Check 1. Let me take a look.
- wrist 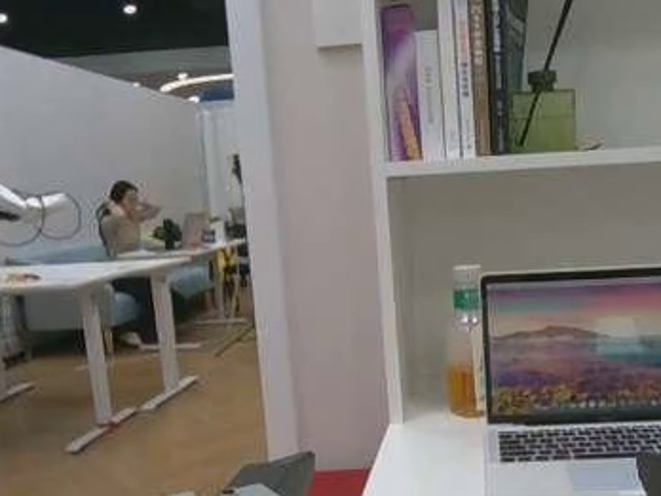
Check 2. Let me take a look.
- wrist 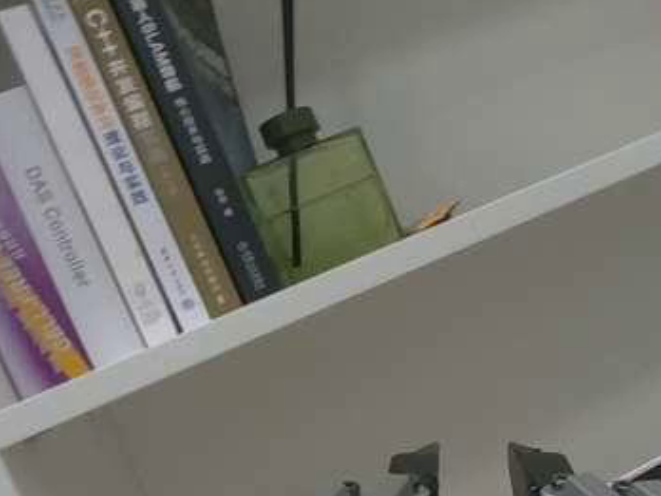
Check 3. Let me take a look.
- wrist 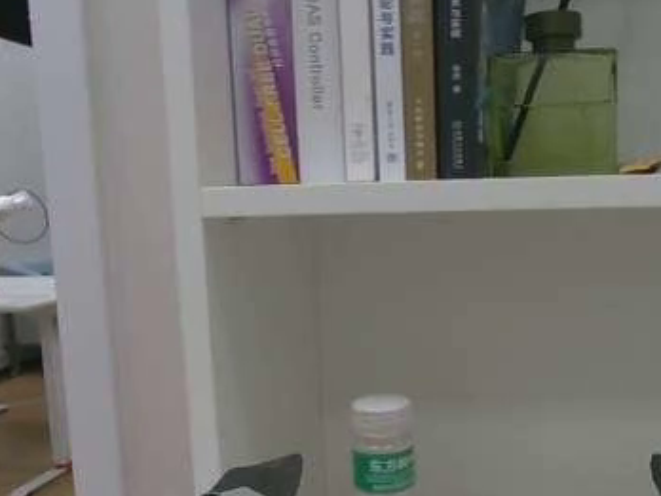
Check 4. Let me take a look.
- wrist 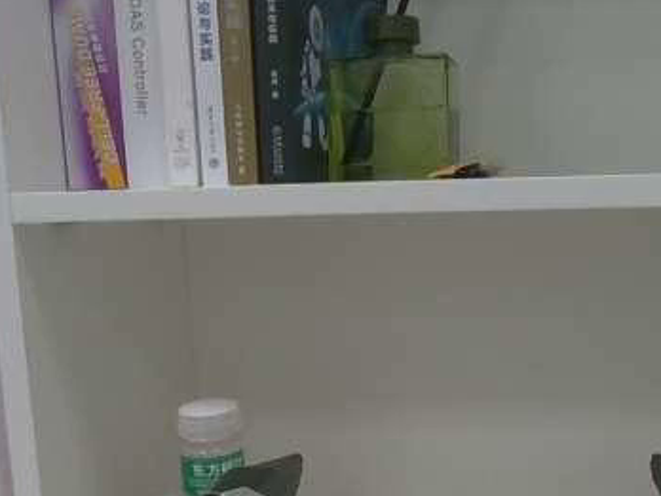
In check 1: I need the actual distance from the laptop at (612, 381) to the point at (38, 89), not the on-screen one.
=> About 207.6in.
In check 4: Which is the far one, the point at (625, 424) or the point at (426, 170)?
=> The point at (625, 424).
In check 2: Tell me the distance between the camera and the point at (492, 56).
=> About 26.7in.
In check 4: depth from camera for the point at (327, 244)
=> About 26.6in.
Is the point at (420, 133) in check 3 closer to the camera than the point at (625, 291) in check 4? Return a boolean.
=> True
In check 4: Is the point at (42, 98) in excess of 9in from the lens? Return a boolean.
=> True
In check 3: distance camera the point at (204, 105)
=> About 18.6in.
